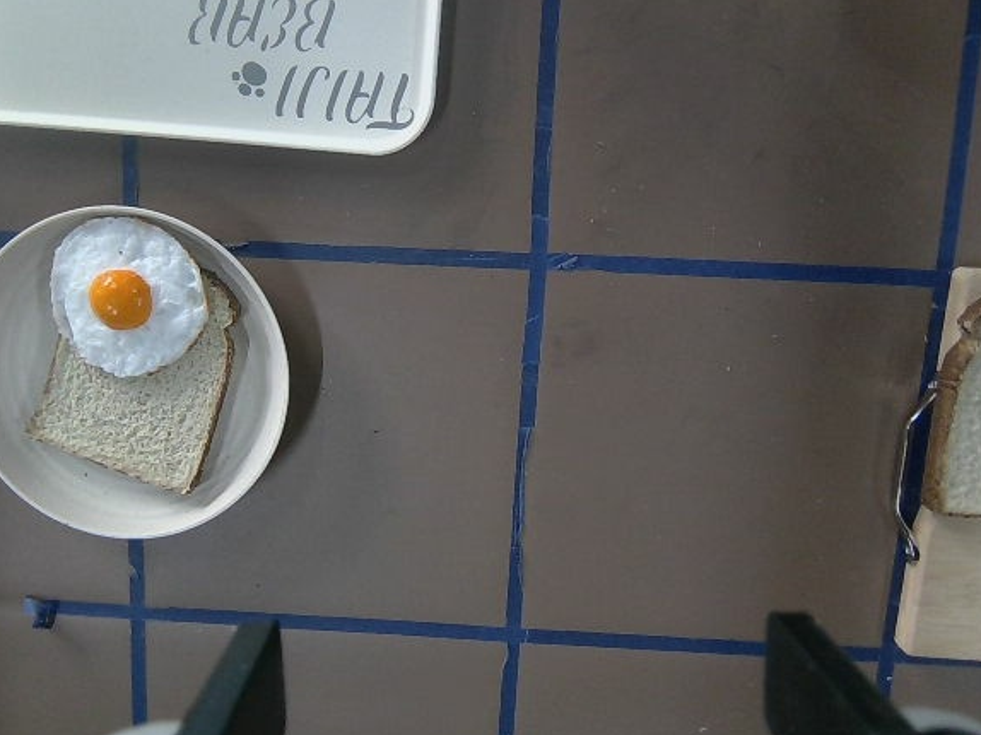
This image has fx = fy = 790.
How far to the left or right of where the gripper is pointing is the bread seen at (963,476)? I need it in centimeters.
Maybe 27.7 centimeters right.

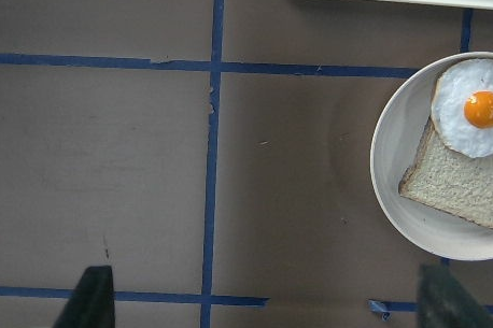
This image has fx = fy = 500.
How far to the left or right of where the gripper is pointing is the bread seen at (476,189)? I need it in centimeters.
Maybe 22.7 centimeters right.

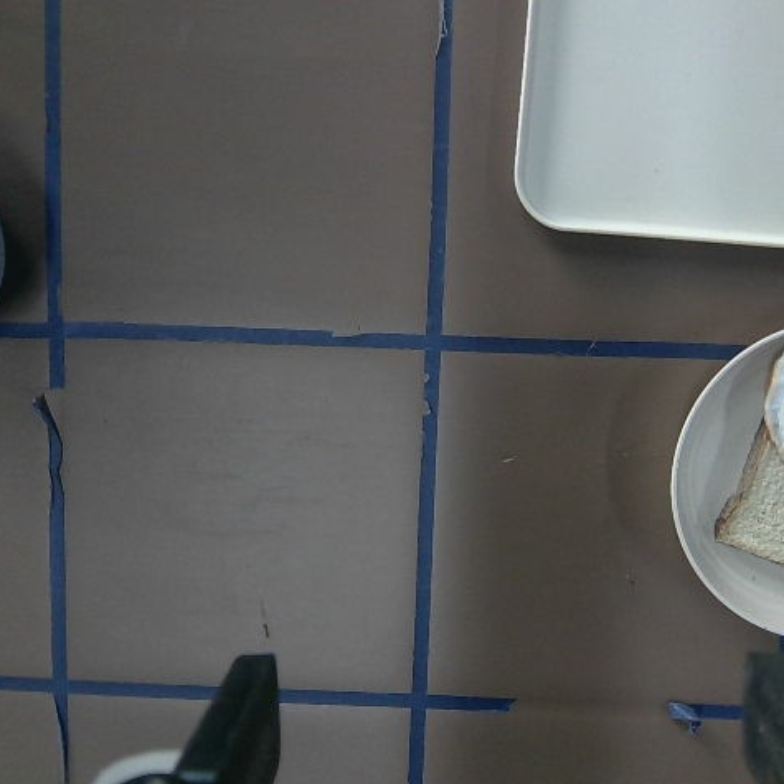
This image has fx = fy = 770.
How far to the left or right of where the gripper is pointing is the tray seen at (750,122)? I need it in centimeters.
Maybe 17.2 centimeters right.

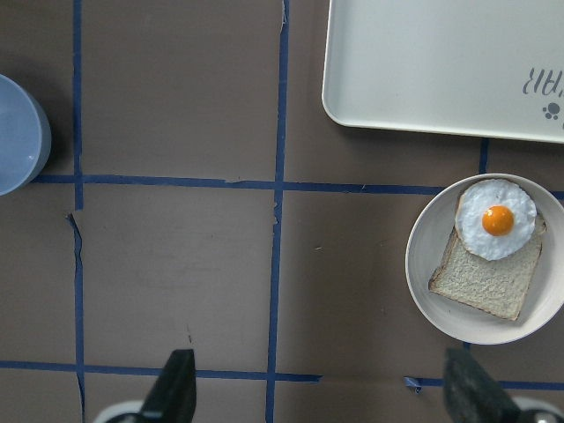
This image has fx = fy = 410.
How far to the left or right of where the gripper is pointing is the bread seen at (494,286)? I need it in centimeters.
Maybe 23.1 centimeters right.

